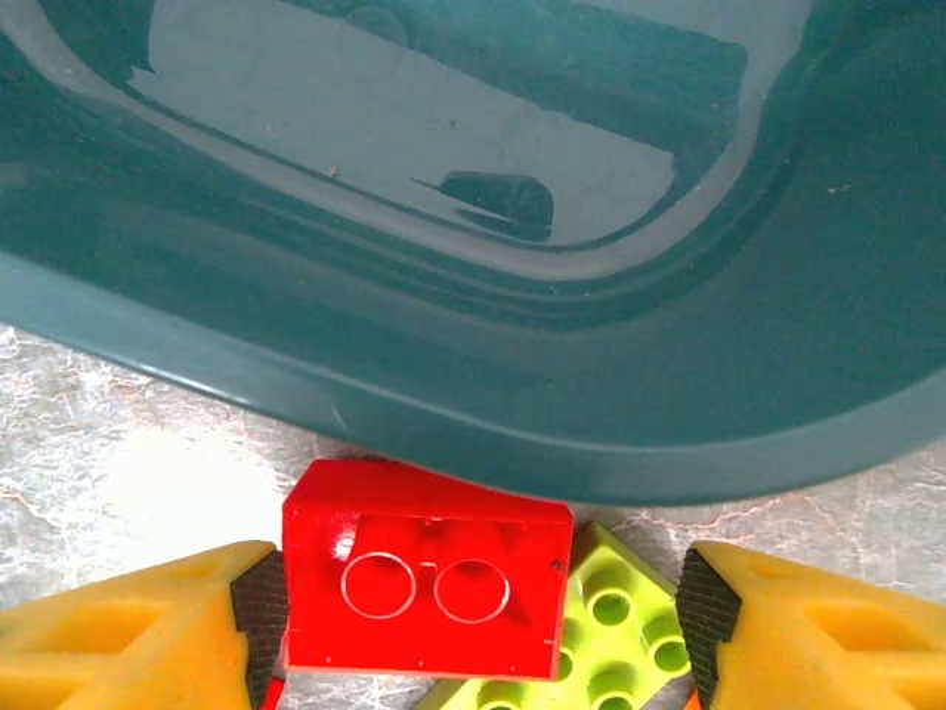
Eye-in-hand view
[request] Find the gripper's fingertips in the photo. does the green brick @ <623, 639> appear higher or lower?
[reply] The green brick @ <623, 639> is lower in the photo.
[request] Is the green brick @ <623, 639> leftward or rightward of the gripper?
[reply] For the green brick @ <623, 639>, it's right.
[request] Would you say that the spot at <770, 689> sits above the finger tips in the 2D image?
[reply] No.
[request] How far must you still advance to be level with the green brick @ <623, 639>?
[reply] 0.009 meters or so.
